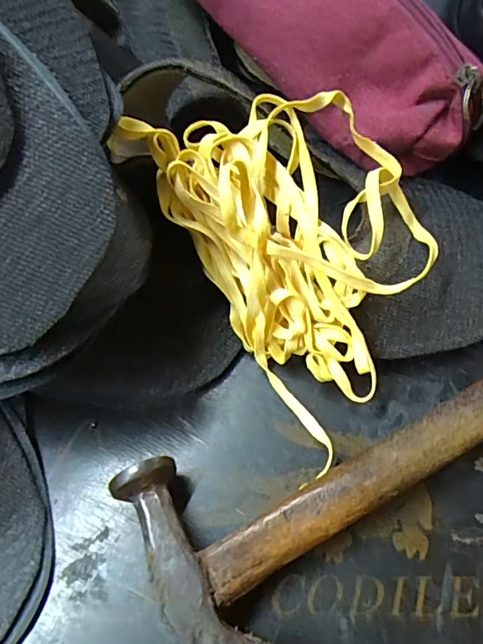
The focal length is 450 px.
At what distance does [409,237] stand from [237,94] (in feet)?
0.363

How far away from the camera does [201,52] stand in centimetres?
29.6

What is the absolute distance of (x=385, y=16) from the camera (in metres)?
0.232

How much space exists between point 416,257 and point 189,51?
202 mm

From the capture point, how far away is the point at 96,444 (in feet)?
0.733

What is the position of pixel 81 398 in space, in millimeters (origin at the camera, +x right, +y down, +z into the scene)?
(-82, 39, 234)

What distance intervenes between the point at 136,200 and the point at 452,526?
20.1 centimetres

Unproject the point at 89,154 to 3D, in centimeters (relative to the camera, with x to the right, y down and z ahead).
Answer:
(-5.5, -6.1, 16.5)

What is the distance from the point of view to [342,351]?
0.210 metres

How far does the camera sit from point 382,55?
0.792ft

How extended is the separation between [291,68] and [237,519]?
246mm

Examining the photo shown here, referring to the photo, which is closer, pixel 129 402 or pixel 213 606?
pixel 213 606

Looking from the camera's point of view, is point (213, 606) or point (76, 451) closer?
point (213, 606)

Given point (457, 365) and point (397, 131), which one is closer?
point (457, 365)

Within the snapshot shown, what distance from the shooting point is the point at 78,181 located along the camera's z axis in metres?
0.163

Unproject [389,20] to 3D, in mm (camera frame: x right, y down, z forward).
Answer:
(76, -154, 232)

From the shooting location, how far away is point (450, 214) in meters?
0.247

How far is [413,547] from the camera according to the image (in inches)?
7.40

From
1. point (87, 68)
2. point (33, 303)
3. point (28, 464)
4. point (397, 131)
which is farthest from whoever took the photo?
point (397, 131)

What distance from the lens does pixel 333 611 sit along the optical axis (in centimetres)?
17.9

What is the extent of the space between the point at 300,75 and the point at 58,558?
0.280 m

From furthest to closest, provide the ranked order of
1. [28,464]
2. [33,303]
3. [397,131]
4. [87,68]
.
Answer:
[397,131] → [28,464] → [87,68] → [33,303]

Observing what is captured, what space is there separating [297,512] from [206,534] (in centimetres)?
4.5
